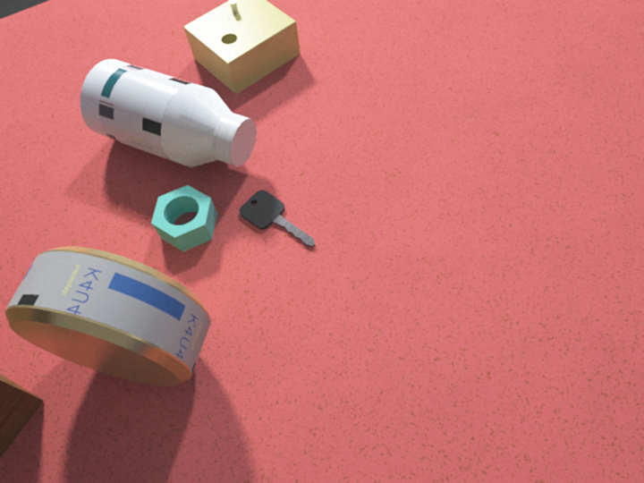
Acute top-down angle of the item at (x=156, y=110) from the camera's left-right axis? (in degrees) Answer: About 25°
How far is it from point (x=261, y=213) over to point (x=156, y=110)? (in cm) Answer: About 8.6 cm
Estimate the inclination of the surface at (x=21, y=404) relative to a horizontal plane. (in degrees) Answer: About 90°
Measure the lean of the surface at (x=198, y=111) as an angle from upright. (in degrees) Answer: About 58°
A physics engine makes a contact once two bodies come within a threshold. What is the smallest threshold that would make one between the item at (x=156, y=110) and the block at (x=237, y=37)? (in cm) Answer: About 3.0 cm
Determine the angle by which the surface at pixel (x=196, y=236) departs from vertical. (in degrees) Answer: About 0°
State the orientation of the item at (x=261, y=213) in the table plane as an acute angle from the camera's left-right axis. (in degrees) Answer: About 40°
